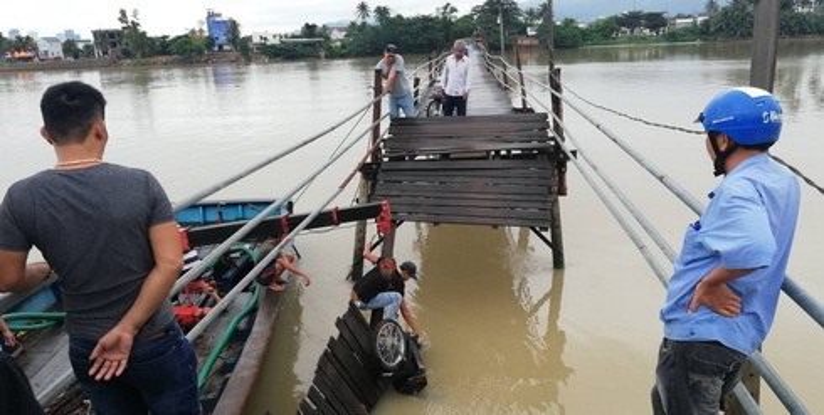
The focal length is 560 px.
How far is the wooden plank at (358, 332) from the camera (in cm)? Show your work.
Edge pixels: (347, 311), (371, 350)
Physical size ~ 36.7 cm
Apparent size = sqrt((371 - 347)**2 + (350 - 311)**2) = 46 px
Depth = focal length * physical size / apparent size = 560 * 36.7 / 46 = 446.8 cm
